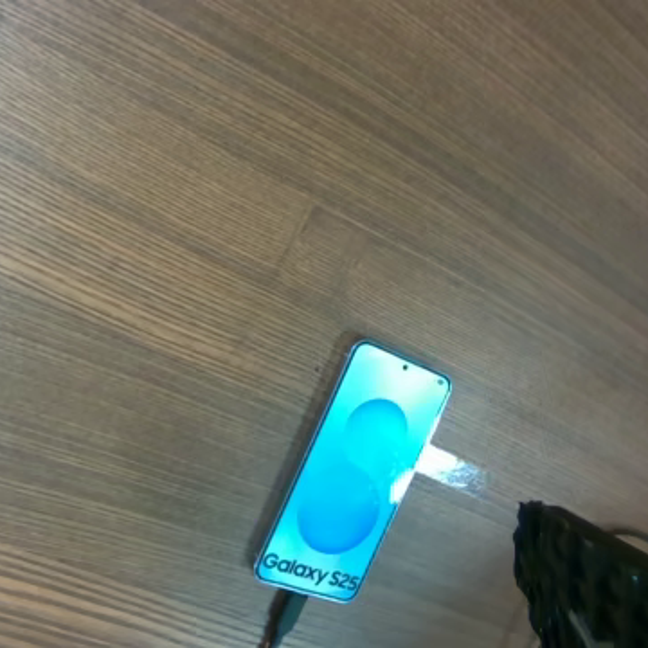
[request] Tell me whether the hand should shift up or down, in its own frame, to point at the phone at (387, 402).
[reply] down
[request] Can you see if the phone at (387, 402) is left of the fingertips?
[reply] no
